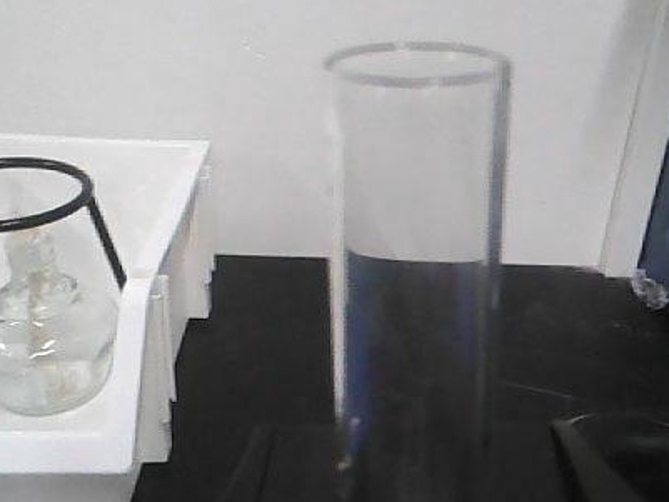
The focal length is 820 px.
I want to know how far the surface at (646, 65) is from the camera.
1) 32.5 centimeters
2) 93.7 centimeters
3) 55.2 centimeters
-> 3
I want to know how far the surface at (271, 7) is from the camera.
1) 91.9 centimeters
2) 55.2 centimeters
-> 2
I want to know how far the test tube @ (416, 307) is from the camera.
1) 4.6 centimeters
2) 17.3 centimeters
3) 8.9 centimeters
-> 3
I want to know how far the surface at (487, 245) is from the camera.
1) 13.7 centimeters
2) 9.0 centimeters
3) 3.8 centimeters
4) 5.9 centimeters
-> 2
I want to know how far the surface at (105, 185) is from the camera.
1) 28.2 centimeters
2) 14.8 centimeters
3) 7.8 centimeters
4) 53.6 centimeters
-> 4
